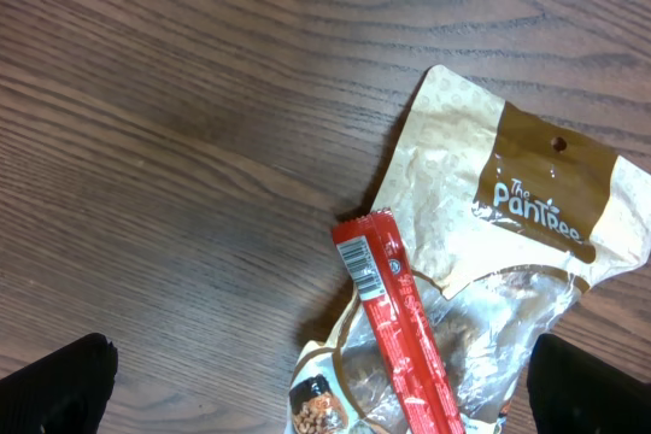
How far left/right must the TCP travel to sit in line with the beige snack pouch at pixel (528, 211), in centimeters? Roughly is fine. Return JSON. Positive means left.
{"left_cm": -11}
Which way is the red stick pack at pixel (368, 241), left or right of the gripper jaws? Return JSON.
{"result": "right"}
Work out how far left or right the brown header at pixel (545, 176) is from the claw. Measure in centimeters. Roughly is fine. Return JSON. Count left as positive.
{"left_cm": -12}
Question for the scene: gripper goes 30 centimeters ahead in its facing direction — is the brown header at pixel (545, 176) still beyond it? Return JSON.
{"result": false}
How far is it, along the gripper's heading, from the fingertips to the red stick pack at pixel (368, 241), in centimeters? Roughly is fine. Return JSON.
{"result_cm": 11}
